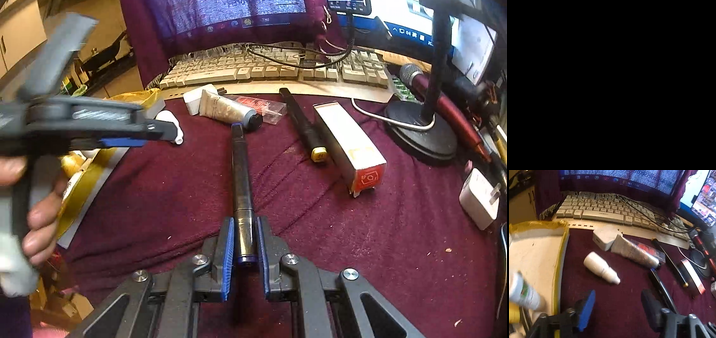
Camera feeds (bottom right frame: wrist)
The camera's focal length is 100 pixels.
Need the farther of the keyboard at [600, 210] and the point at [574, 300] from the camera. Answer: the keyboard at [600, 210]
Need the farther of the point at [573, 301] and the metallic tube at [634, 251] from the camera. Answer: the metallic tube at [634, 251]
Need the farther of the white dropper bottle at [600, 266] and the white adapter at [604, 238] from the camera. Answer: the white adapter
Need the farther of the point at [636, 306] and the yellow-taped box at [535, 246] from the camera. Answer: the yellow-taped box at [535, 246]
Need the farther of the point at [544, 246] and the point at [685, 203] from the camera. Answer: the point at [685, 203]
